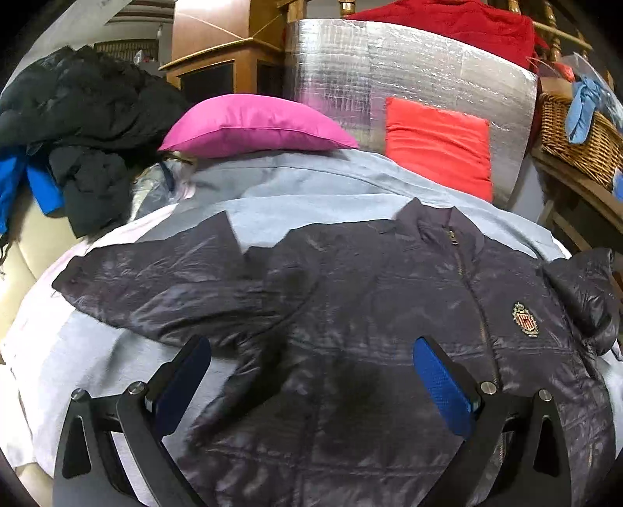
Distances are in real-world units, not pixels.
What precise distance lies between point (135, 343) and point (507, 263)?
50.7 centimetres

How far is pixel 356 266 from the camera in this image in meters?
0.273

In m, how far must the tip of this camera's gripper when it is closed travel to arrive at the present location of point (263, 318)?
0.068

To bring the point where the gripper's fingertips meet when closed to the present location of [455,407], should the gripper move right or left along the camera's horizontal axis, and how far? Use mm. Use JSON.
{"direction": "right", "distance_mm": 53}

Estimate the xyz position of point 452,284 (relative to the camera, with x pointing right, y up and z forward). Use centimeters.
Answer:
(17.2, -2.0, 25.6)

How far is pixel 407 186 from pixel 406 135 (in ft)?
0.990

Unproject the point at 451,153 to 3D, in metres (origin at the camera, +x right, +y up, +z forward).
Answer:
(0.456, 0.369, 0.611)

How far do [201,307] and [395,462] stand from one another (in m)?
0.189

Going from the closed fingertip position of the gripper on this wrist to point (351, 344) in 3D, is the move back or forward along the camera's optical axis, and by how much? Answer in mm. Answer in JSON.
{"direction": "forward", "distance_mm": 68}

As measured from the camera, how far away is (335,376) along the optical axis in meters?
0.175

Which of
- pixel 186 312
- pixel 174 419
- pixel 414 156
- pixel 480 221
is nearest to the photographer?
pixel 174 419

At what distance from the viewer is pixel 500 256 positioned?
30.0 cm

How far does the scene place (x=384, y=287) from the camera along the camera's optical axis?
0.825 ft

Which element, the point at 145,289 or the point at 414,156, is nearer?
the point at 145,289

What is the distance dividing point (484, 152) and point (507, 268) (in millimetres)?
601

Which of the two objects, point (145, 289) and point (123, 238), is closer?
point (145, 289)

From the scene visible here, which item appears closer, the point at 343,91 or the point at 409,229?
the point at 409,229

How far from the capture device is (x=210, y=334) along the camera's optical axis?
0.565 ft

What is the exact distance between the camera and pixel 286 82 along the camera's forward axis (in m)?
0.743

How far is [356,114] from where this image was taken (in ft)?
2.564

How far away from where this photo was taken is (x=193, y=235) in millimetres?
267

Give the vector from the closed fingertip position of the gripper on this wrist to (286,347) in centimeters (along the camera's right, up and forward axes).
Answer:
(-1.9, -3.0, 5.7)

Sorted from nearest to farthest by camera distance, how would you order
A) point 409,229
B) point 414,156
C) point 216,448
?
point 216,448
point 409,229
point 414,156

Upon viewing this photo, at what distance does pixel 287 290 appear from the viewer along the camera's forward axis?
0.218 meters

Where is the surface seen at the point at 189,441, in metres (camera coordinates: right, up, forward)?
(-0.083, -0.120, 0.118)

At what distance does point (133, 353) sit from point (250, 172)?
429 mm

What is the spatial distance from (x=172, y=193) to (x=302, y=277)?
17.23 inches
